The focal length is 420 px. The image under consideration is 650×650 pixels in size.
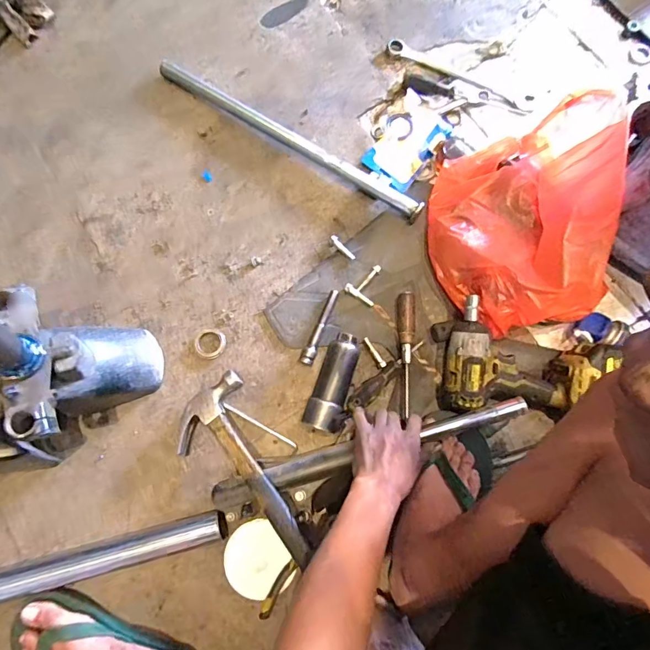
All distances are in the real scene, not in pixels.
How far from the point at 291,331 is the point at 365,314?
0.12m

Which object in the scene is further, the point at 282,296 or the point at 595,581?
the point at 282,296

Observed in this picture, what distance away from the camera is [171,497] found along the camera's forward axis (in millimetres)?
614

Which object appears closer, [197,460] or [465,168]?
[197,460]

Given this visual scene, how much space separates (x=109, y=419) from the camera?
0.65 m

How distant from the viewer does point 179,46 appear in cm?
79.5

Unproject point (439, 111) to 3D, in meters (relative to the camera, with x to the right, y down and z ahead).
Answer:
(0.217, -0.405, 0.790)

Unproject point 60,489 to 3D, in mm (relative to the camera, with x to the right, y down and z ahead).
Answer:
(-386, 240, 607)

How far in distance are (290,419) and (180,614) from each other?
0.30 m

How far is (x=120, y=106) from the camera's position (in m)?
0.77

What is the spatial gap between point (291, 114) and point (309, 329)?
16.13 inches

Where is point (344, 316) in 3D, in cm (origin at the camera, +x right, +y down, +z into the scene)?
(3.2, -1.4, 67.2)

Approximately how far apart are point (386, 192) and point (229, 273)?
297 mm

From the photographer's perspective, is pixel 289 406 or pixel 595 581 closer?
pixel 595 581

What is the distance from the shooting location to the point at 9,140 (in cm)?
75.2

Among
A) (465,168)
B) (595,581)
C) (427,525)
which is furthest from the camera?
(465,168)

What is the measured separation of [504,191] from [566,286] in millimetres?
198

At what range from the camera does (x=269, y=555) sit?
1.951ft

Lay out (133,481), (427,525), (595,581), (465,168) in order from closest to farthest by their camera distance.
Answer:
(595,581)
(427,525)
(133,481)
(465,168)

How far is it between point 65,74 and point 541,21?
941 mm

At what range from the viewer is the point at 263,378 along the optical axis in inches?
25.86

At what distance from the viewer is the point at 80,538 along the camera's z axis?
0.60 m

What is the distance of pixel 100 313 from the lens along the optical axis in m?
0.67
